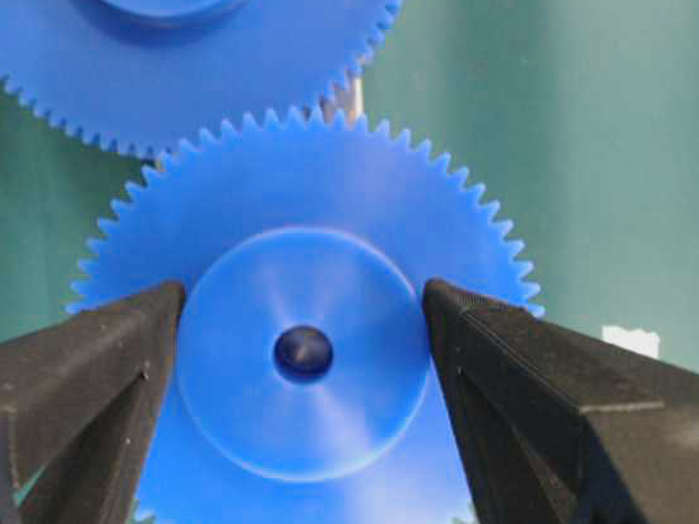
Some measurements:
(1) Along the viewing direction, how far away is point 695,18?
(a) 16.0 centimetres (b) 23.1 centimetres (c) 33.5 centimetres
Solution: (b)
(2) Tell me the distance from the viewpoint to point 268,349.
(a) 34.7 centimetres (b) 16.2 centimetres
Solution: (b)
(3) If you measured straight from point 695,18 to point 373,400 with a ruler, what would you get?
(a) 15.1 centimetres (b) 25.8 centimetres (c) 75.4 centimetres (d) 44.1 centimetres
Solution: (a)
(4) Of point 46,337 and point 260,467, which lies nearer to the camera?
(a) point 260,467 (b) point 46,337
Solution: (b)
